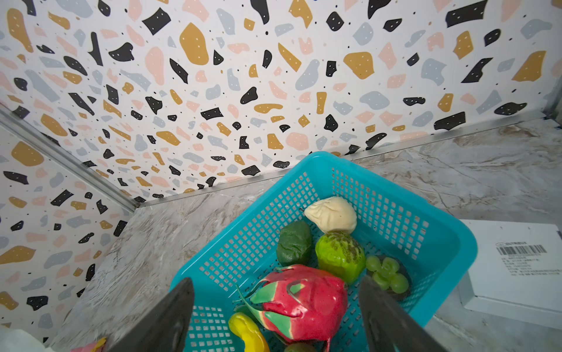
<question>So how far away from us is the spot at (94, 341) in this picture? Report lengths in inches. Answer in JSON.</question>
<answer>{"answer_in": 17}</answer>
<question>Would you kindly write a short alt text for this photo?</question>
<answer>A plastic basket of assorted produce sits on a marbled surface in front of a speckled wall.</answer>
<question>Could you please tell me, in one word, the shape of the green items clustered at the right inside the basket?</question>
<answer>Round</answer>
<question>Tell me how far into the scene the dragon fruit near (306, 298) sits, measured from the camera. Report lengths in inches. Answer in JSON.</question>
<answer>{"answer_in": 9}</answer>
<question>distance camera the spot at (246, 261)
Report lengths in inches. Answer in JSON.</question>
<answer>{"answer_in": 15}</answer>
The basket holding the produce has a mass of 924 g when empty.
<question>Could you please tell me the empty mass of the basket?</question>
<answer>924 g</answer>
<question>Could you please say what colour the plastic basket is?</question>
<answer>The plastic basket is teal.</answer>
